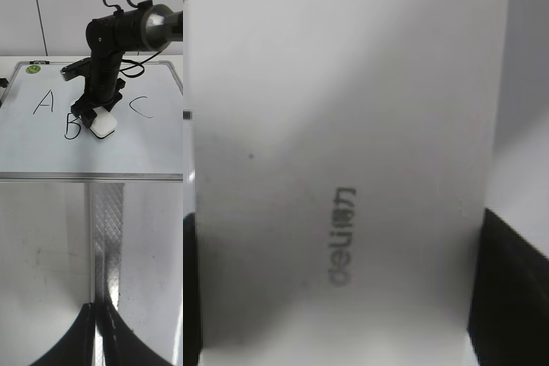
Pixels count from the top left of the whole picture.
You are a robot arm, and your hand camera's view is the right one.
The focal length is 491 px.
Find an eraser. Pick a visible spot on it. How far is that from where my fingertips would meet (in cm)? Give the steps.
Where the fingertips would meet: at (337, 244), depth ≈ 12.1 cm
Eraser: at (339, 119), depth ≈ 10.5 cm
Forward = object depth - fingertip depth = 10.5 - 12.1 = -1.6 cm
Right of the fingertips ≈ 0.1 cm
Down from the fingertips ≈ -3.0 cm
Straight-line distance = √(forward² + right² + down²) = √((-1.6)² + 0.1² + (-3.0)²) = 3.4 cm
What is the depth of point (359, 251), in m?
0.111
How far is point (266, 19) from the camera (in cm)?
10.0
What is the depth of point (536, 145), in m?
0.180
